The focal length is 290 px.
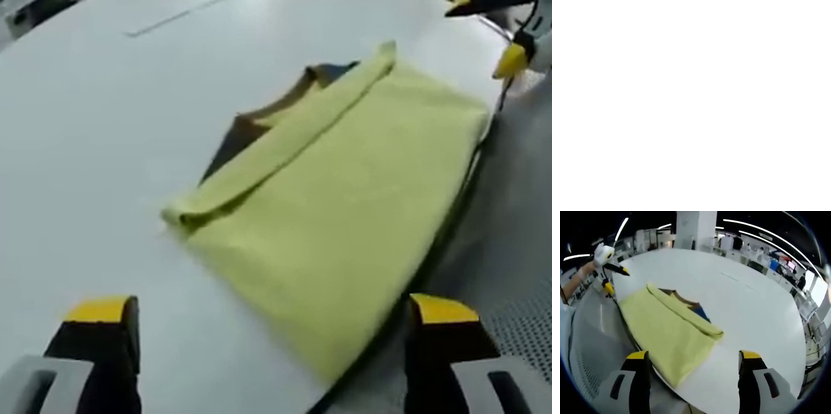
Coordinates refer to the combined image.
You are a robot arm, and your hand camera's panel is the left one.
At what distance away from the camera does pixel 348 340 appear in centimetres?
17.4

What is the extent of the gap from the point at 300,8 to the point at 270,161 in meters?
0.397

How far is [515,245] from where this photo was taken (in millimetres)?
213

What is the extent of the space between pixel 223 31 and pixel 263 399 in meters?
0.494

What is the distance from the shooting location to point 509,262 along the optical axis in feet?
0.674

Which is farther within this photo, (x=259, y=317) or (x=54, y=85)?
(x=54, y=85)

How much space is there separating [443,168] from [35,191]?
0.436m

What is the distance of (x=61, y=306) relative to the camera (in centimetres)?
19.0

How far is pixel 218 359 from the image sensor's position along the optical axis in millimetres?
180

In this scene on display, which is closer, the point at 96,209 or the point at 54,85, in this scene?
the point at 96,209

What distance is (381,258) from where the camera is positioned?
204 mm

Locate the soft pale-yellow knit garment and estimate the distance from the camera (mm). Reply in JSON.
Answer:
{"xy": [348, 197], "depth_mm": 238}

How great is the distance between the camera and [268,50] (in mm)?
377

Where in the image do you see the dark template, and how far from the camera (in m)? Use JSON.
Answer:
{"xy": [258, 121], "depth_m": 0.291}

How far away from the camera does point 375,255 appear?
206mm

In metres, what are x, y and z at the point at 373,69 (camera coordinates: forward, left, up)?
(0.337, -0.130, 0.175)

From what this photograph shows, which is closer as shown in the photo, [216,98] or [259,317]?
[259,317]

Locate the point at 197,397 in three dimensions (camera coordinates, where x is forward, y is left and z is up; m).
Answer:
(0.164, 0.052, -0.132)

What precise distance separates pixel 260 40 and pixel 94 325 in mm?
430
